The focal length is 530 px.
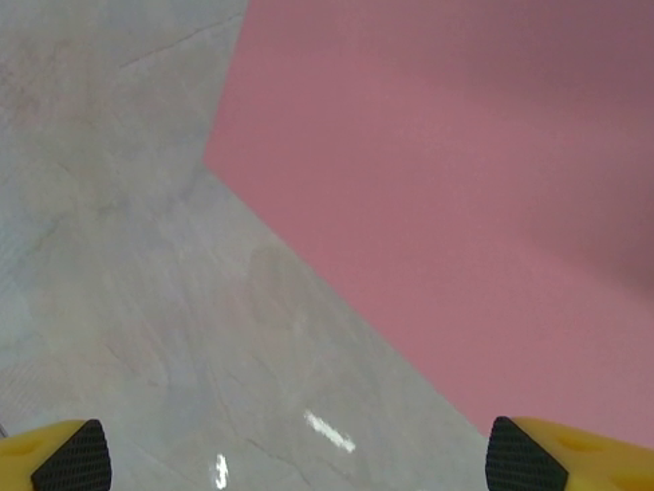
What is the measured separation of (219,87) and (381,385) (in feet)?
0.37

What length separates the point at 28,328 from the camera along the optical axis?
0.37 m

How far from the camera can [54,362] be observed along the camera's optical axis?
0.35 metres

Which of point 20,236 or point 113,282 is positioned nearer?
point 113,282

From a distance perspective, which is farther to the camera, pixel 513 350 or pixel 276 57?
pixel 276 57

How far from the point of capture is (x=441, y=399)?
152 mm

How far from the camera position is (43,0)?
243 mm

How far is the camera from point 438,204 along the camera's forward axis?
0.14m

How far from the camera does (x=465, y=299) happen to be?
0.14 metres

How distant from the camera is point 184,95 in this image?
0.631 feet

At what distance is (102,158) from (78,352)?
140 millimetres

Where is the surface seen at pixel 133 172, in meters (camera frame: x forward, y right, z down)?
(0.227, -0.086, -0.032)

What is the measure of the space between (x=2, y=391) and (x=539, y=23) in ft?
1.69

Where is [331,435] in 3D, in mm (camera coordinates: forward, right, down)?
(185, 1, 67)

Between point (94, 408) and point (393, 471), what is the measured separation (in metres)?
0.23

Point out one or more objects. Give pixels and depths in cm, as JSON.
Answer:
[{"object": "sheet", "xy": [496, 149], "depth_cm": 12.5}]

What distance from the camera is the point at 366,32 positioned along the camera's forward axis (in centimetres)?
13.9

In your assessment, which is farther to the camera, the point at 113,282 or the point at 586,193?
the point at 113,282
